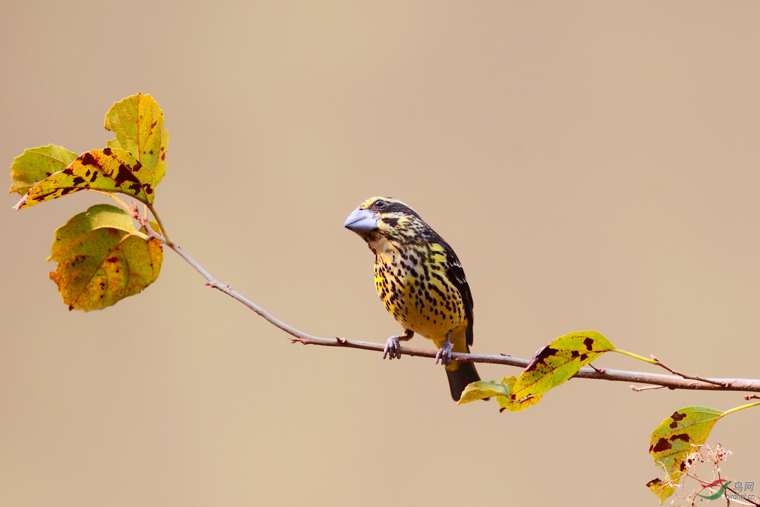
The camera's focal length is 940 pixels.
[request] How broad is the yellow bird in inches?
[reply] 3.0 inches.
